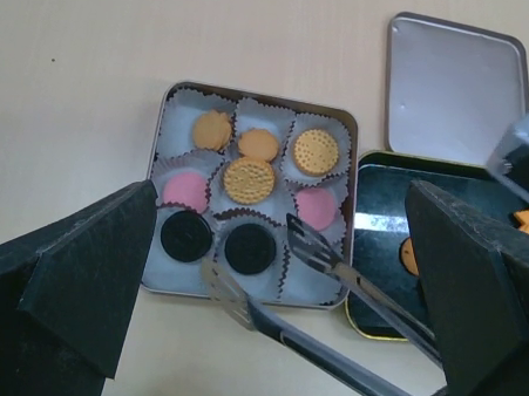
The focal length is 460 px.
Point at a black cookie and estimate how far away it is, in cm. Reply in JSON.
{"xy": [184, 232], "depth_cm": 40.2}
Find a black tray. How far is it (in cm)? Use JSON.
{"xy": [385, 172], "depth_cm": 48.2}
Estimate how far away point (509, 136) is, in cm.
16.8
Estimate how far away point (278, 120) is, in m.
0.452
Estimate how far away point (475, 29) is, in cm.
56.3
